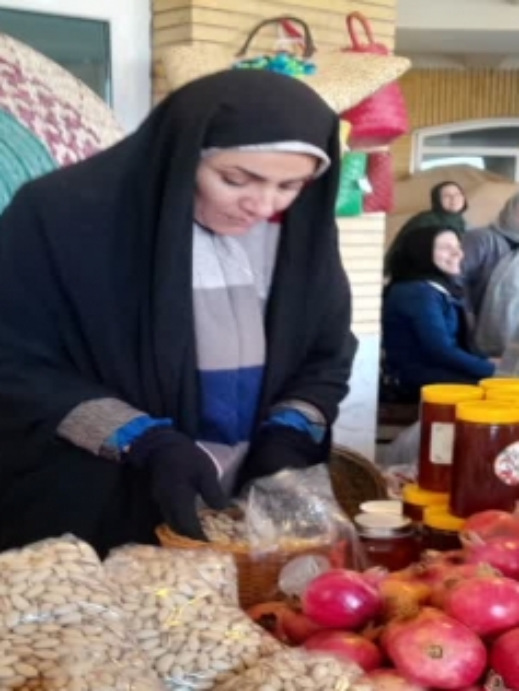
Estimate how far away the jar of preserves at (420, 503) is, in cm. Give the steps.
Opposite edges: (402, 499), (448, 499)
True size ≈ 6.8 cm
Size in the image = 448 - 402 = 46 px
Focal length ≈ 960 px
Depth = focal length × true size / size in the image = 960 × 6.8 / 46 = 141.9 cm
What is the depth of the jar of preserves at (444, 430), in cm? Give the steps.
Opposite edges: (452, 383), (444, 493)
True size ≈ 16.0 cm
Size in the image = √((452 - 444)² + (493 - 383)²) = 110 px
Depth = focal length × true size / size in the image = 960 × 16.0 / 110 = 139.6 cm
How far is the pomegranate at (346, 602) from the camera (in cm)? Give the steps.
Opposite edges: (300, 599), (383, 599)
True size ≈ 9.0 cm
Size in the image = 383 - 300 = 83 px
Depth = focal length × true size / size in the image = 960 × 9.0 / 83 = 104.1 cm
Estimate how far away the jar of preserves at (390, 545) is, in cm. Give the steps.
Opposite edges: (359, 541), (419, 541)
True size ≈ 8.4 cm
Size in the image = 419 - 359 = 60 px
Depth = focal length × true size / size in the image = 960 × 8.4 / 60 = 134.4 cm
